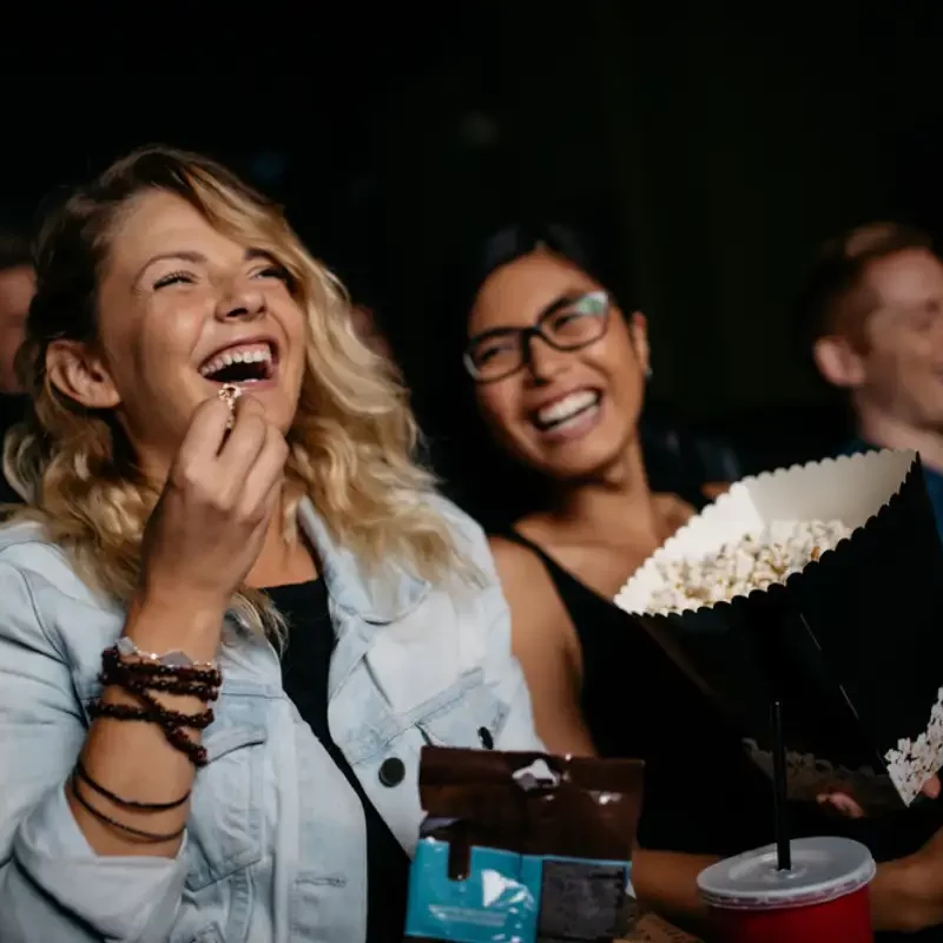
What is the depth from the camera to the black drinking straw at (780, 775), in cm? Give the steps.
Opposite edges: (775, 699), (784, 871)
True span across the view ≈ 15.0 cm
Span in pixels = √((784 − 775)² + (871 − 699)²) = 172 px
Focal length ≈ 1320 px
Depth = focal length × true span / span in pixels = 1320 × 15.0 / 172 = 115.1 cm
